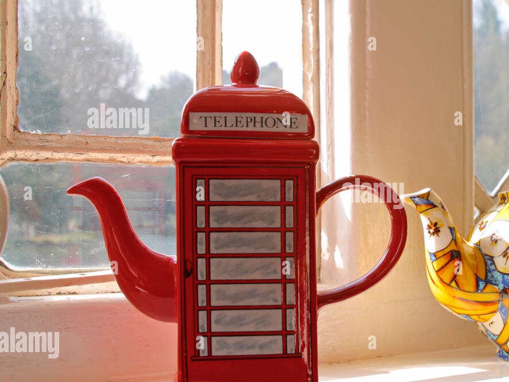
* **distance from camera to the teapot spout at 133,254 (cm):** 65.8
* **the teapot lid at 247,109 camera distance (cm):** 63.7
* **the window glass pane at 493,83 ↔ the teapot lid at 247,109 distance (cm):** 40.4
